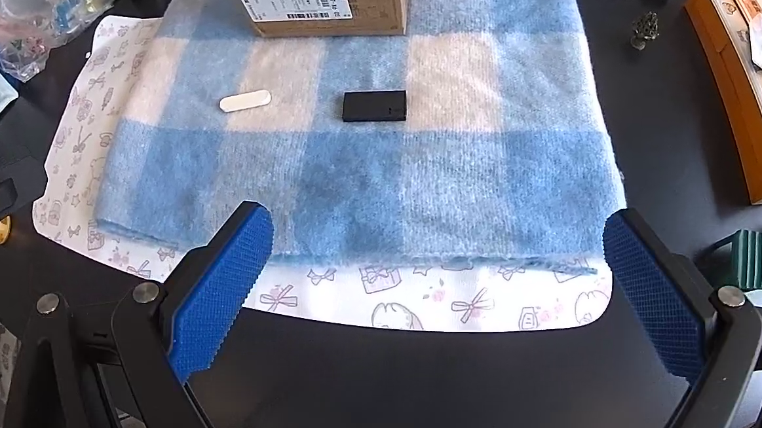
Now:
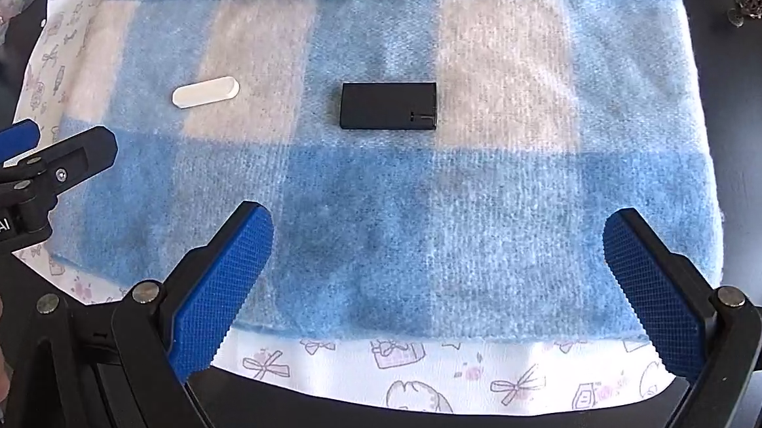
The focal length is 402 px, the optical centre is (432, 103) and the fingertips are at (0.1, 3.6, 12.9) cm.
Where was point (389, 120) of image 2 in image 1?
[375, 114]
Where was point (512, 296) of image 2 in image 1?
[458, 221]
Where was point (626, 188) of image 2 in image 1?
[538, 153]
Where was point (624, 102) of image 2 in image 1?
[535, 99]
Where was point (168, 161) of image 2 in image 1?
[214, 147]
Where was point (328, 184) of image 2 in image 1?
[334, 155]
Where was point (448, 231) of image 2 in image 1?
[414, 179]
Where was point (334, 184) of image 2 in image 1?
[338, 155]
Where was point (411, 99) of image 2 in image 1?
[389, 101]
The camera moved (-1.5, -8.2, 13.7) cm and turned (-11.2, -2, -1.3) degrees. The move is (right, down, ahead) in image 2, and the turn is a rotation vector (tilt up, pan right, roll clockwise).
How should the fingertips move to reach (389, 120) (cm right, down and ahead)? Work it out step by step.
In image 1: (375, 114)
Lens distortion: small
Without the rotation = (375, 114) rotated by (11.2, 2, 1.3) degrees = (389, 34)
Disparity in y = 34 - 120 = -86 px
Pixels from centre = 34 - 103 = -69 px
Depth = (focal length × move down - pixels from centre × move ahead) / disparity = (402 × (-8.2) - (-69) × 13.7) / (-86) = (-3296.4 - (-945.3)) / (-86) = -2351.1 / (-86) = 27.3 cm
Right of the camera = (x - centre x) × depth / focal length = (389 - 432) × 27.3 / 402 = -2.9 cm
Down from the camera = (y - centre y) × depth / focal length = (120 - 103) × 27.3 / 402 = 1.2 cm
Offset = (right, down, depth) - fingertips = (-2.9, 1.2, 27.3) - (0.1, 3.6, 12.9) = (-3.0, -2.4, 14.4) cm
Would the fingertips close on that exact spot? no
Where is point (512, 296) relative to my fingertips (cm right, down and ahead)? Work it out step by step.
In image 1: (458, 221)
Lens distortion: too large to triangulate
Depth ≈ 23.6 cm
Right of the camera ≈ 5.1 cm
Down from the camera ≈ 12.5 cm
Offset = (right, down, depth) - fingertips = (5.1, 12.5, 23.6) - (0.1, 3.6, 12.9) = (5.0, 8.9, 10.7) cm
Would the fingertips close on that exact spot? no
